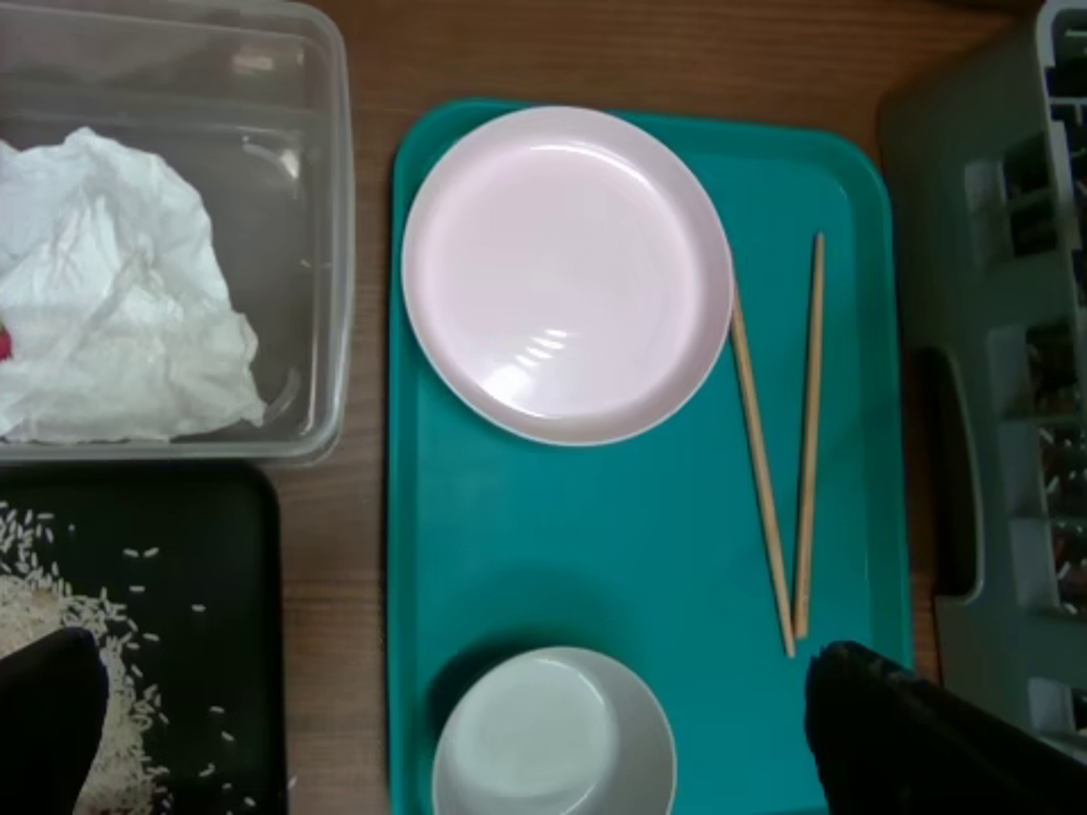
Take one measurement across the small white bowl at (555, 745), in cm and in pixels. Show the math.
True span ≈ 11.4 cm
Opposite edges: (444, 731), (669, 731)
Span in pixels = 669 - 444 = 225 px
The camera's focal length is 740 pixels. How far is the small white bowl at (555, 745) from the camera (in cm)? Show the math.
Distance from the camera = focal length * true span / span in pixels = 740 * 11.4 / 225 = 37.5 cm
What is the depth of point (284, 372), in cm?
38.2
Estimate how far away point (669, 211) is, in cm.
42.5
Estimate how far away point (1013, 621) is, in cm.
40.0
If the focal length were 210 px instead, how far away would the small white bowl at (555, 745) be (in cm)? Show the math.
Distance from the camera = focal length * true span / span in pixels = 210 * 11.4 / 225 = 10.6 cm
